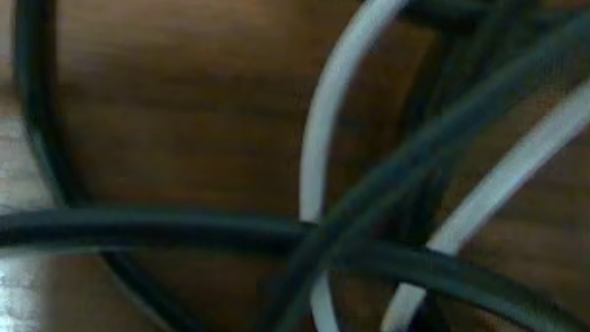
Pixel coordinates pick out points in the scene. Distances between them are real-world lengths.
Measure the spot at pixel column 434, row 55 to the spot at pixel column 16, row 240, straight line. That's roughly 68 millimeters.
Measure the spot at pixel column 126, row 236 to the spot at pixel column 68, row 219, straight line. That's roughly 9 millimeters.
Measure the spot at pixel column 529, row 259 to the spot at pixel column 91, row 232, straight line. That's roughly 68 millimeters.
The spot at pixel column 126, row 236: more than 200 millimeters from the lens or not? True or false? False.
Depth reading at the spot at pixel column 434, row 55? It's 97 millimeters away.
What's the distance to the spot at pixel column 220, row 101 from the camera position? It's about 93 millimeters away.
